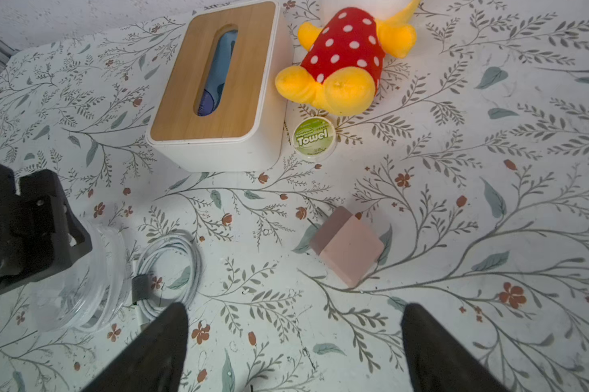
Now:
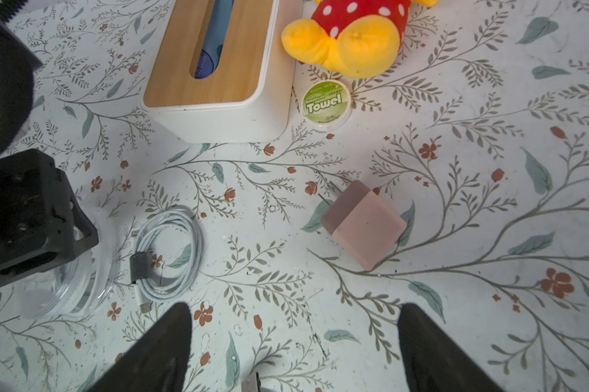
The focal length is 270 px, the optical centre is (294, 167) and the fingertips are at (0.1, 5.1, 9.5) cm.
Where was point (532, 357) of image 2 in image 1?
[493, 362]
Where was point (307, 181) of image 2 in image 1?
[298, 206]
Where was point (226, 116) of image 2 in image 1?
[226, 149]
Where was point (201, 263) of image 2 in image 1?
[199, 284]
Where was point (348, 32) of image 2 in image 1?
[331, 81]
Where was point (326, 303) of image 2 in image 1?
[314, 319]
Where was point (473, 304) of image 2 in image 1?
[443, 316]
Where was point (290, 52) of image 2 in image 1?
[282, 93]
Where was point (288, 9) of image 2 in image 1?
[281, 55]
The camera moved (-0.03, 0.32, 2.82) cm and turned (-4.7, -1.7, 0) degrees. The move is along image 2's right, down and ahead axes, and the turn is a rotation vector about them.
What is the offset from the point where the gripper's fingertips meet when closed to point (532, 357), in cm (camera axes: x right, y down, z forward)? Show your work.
Same point in image 1: (493, 362)
Lens distortion: small
With the camera's turn undone = (493, 362) rotated by (4.7, 1.7, 0) degrees = (494, 334)
Parallax in x = 494 − 532 = -38 px
Pixels from centre = 494 − 294 = 200 px
Depth = (focal length × move right − pixels from centre × move ahead) / parallax = (270 × (-0.03) − 200 × 2.82) / (-38) = (-8.1 − 564) / (-38) = -572.1 / (-38) = 15.1 cm
Right of the camera ≈ 13.3 cm
Down from the camera ≈ 10.0 cm
Offset = (right, down, depth) − fingertips = (13.3, 10.0, 15.1) − (0.1, 5.1, 9.5) = (13.2, 4.9, 5.6) cm
Between the fingers? no
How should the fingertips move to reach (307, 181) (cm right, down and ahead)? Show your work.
Same point in image 1: (298, 206)
Lens distortion: small
With the camera's turn undone = (298, 206) rotated by (4.7, 1.7, 0) degrees = (306, 184)
Parallax in y = 184 − 181 = 3 px, too small to triangulate
Depth by eye ≈ 23.6 cm
Right of the camera = (x − centre x) × depth / focal length = (307 − 294) × 23.6 / 270 = 1.1 cm
Down from the camera = (y − centre y) × depth / focal length = (181 − 167) × 23.6 / 270 = 1.2 cm
Offset = (right, down, depth) − fingertips = (1.1, 1.2, 23.6) − (0.1, 5.1, 9.5) = (1.0, -3.9, 14.1) cm
Between the fingers? no
